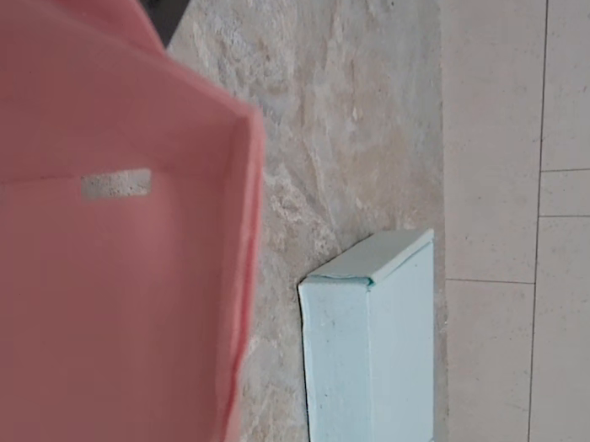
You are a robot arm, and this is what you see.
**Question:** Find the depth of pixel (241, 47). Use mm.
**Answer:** 284 millimeters

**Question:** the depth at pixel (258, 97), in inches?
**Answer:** 11.7 inches

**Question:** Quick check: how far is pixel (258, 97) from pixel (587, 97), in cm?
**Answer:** 33.7 centimeters

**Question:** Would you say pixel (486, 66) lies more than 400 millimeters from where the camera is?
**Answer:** yes

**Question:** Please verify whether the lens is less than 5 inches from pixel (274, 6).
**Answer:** no

